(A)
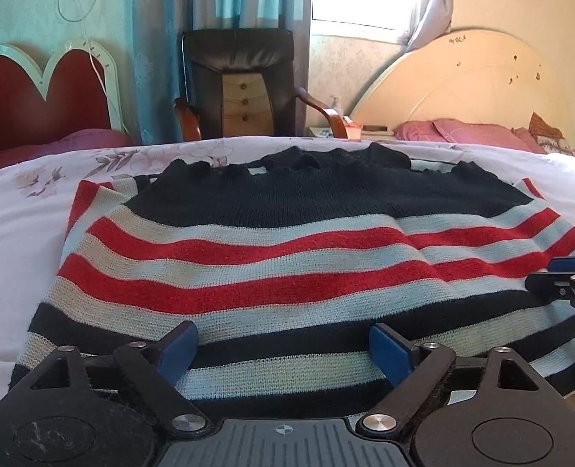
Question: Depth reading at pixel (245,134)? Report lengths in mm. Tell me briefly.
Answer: 1245 millimeters or so.

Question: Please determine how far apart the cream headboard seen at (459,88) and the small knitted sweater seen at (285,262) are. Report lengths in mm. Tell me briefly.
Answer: 1826 millimeters

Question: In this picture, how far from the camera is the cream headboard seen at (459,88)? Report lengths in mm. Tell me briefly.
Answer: Roughly 1503 millimeters from the viewpoint.

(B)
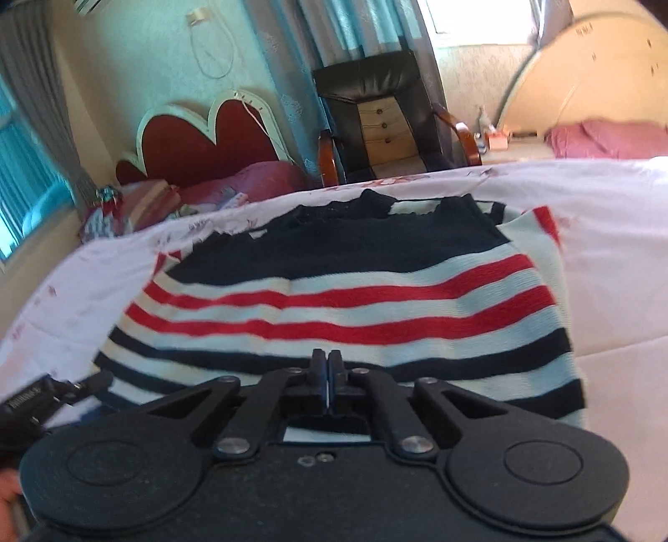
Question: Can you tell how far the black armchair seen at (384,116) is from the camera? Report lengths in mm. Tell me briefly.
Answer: Approximately 1130 millimeters.

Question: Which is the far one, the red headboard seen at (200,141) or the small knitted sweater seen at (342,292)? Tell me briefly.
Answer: Probably the red headboard.

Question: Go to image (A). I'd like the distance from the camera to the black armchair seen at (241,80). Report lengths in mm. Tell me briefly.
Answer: Maybe 1159 millimeters.

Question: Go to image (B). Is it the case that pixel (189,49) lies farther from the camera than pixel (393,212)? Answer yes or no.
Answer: Yes

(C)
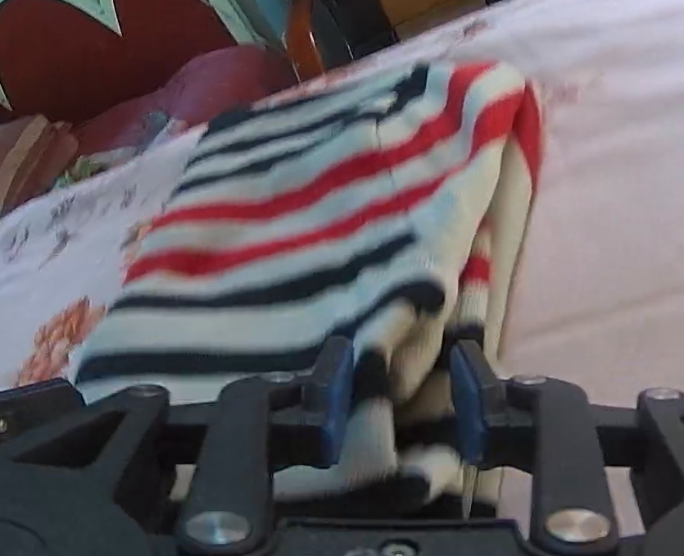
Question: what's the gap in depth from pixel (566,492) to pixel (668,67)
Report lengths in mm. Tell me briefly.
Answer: Something like 201 millimeters.

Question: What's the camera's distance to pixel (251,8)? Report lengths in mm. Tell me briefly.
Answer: Around 1649 millimeters.

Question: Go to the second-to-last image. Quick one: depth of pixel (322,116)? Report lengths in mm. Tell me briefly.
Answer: 1345 millimeters.

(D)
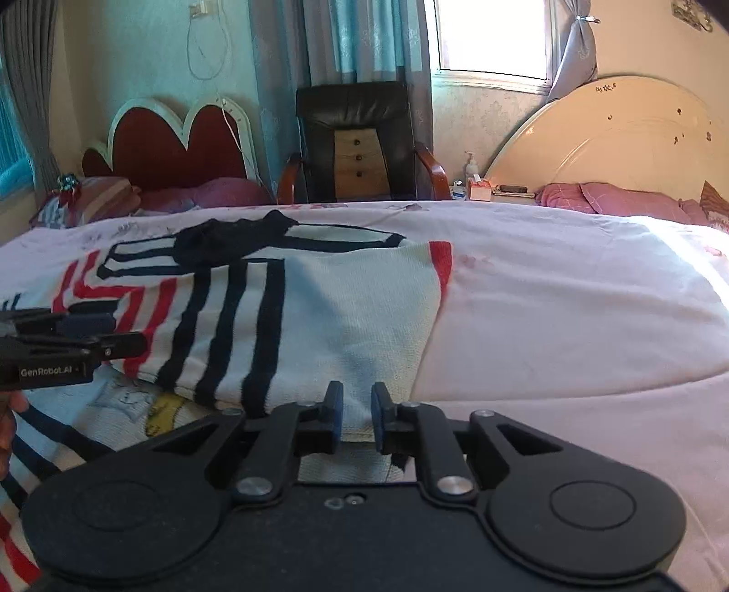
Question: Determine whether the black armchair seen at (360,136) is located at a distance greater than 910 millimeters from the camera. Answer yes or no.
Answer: Yes

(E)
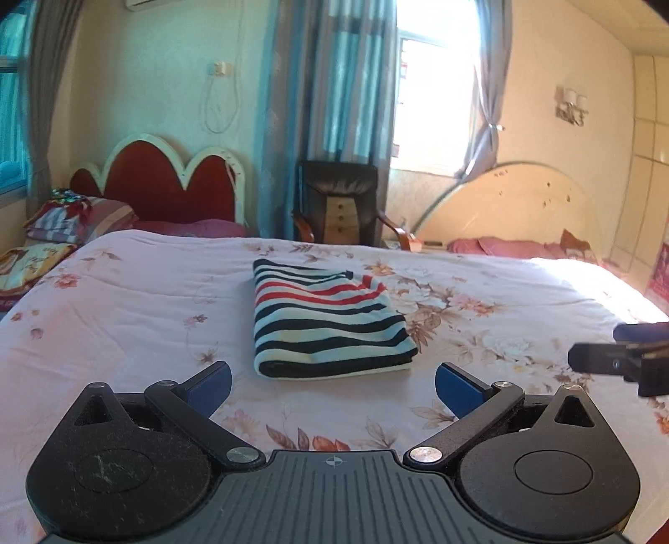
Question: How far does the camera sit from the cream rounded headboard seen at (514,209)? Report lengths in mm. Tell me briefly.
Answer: Roughly 1958 millimeters.

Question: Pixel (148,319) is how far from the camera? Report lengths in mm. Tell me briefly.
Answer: It's 448 millimeters away.

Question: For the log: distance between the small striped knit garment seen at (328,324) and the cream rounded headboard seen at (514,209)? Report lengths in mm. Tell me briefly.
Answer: 2123 millimeters or so.

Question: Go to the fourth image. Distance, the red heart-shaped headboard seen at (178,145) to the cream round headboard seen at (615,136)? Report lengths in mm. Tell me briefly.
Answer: I'd say 2207 millimeters.

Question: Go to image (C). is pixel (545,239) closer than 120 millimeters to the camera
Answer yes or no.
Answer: No

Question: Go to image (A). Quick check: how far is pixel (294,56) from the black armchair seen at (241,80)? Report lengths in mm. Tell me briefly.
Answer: About 280 millimeters apart.

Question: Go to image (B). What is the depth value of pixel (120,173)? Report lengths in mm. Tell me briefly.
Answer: Approximately 1836 millimeters.

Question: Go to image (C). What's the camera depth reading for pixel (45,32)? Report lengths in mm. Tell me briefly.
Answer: Somewhere near 1772 millimeters.

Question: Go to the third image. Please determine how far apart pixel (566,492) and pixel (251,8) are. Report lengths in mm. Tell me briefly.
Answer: The distance is about 1801 millimeters.

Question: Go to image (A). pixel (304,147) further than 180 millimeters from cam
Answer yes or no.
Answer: Yes

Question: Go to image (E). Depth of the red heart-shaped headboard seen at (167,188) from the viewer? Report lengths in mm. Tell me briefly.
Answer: 1712 millimeters, roughly.

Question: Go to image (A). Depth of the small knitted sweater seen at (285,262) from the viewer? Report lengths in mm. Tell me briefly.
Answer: 184 millimeters from the camera.

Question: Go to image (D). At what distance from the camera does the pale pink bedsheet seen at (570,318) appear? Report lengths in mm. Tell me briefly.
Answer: Around 224 millimeters.

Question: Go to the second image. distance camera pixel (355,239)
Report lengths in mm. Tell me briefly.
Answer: Maybe 303 millimeters.

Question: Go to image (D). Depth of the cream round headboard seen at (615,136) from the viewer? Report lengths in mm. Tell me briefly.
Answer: Maybe 1061 millimeters.

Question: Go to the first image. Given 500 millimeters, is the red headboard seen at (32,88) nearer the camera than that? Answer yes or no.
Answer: No

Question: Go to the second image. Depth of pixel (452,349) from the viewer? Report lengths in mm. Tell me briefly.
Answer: 183 millimeters.

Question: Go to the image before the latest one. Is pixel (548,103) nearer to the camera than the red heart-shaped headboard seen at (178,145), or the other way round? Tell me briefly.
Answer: pixel (548,103)

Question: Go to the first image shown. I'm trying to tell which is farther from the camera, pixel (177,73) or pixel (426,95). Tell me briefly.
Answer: Pixel (426,95) is deeper.

